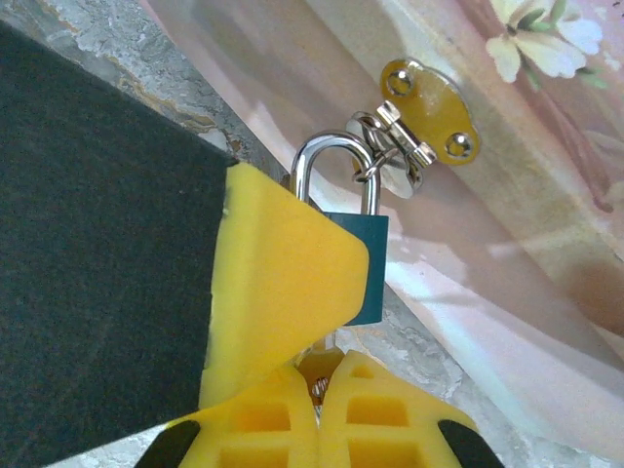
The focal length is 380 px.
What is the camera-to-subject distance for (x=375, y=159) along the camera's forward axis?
0.289 ft

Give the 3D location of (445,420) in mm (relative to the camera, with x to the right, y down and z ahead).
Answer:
(22, 31, 62)

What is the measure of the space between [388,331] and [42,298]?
0.168 m

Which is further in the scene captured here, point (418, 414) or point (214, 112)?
point (214, 112)

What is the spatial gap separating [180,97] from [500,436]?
0.236 metres

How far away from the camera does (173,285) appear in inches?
1.97

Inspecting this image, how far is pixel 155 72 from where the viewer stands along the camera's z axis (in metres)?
0.187

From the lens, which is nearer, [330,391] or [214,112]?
[330,391]

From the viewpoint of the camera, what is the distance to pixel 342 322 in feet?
0.264

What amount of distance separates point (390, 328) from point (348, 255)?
0.416 feet

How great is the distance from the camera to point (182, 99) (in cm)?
18.7

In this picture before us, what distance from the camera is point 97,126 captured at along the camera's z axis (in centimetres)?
4.5

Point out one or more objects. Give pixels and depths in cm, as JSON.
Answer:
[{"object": "padlock", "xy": [377, 270], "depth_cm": 8.9}, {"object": "key", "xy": [317, 373], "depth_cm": 8.2}]

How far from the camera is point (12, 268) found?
4.2 cm

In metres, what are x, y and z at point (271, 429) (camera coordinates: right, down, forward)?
(-0.008, 0.037, 0.071)

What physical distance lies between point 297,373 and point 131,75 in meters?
0.173

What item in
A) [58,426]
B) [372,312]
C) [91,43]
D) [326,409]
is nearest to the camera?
[58,426]

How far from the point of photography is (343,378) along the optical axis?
0.080 m
